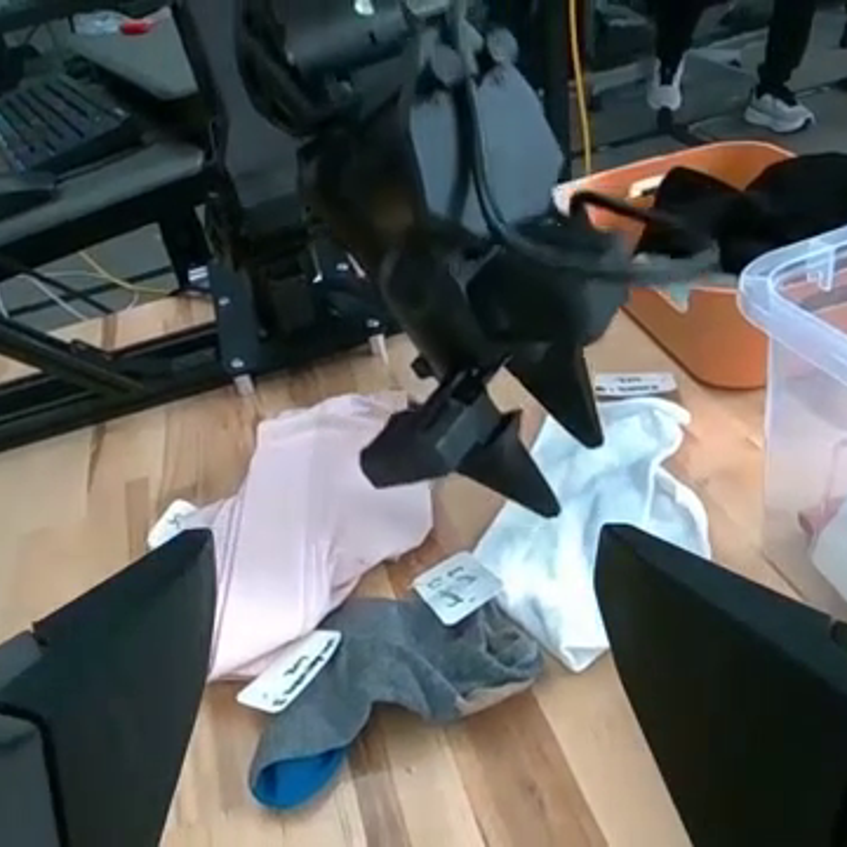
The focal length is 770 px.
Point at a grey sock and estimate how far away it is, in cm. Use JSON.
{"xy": [434, 669], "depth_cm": 34.0}
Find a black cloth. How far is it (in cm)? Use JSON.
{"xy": [815, 191], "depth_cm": 47.1}
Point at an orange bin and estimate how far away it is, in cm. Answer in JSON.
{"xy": [711, 339], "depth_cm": 45.4}
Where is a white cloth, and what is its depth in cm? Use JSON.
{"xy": [610, 481], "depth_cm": 42.5}
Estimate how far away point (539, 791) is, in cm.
30.7
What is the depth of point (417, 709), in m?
0.329
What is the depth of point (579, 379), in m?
0.404
